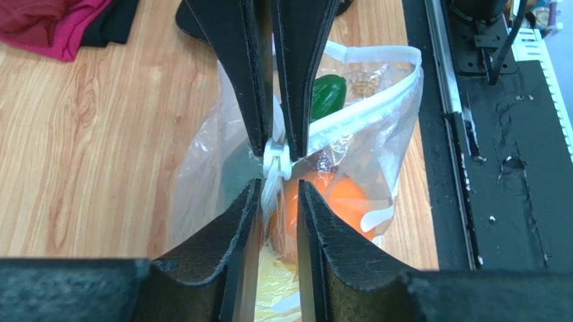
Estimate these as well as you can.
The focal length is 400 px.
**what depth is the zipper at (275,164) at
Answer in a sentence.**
The zipper at (275,164) is at a depth of 14.5 cm.

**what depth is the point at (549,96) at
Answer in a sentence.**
The point at (549,96) is at a depth of 44.4 cm.

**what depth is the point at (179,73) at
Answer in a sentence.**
The point at (179,73) is at a depth of 44.3 cm.

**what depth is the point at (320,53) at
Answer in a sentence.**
The point at (320,53) is at a depth of 11.6 cm.

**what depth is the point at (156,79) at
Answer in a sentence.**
The point at (156,79) is at a depth of 43.8 cm.

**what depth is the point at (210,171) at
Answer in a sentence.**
The point at (210,171) is at a depth of 39.6 cm.

